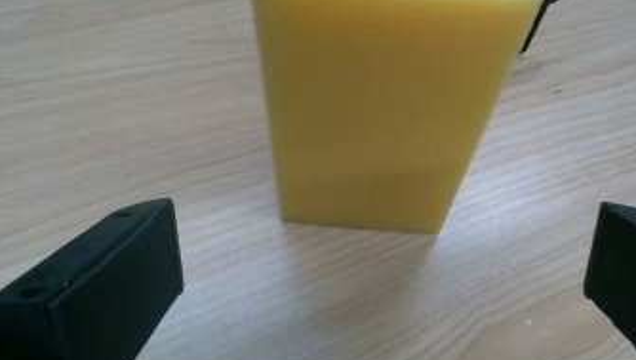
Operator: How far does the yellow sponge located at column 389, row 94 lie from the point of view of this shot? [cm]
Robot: about 12.0 cm
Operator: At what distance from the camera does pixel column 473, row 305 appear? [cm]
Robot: about 16.1 cm
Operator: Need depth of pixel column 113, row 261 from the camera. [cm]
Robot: about 7.0 cm
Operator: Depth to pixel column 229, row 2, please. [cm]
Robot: about 28.4 cm
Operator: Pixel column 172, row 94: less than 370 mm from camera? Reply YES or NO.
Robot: YES
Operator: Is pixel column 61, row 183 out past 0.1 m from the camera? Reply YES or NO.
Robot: YES
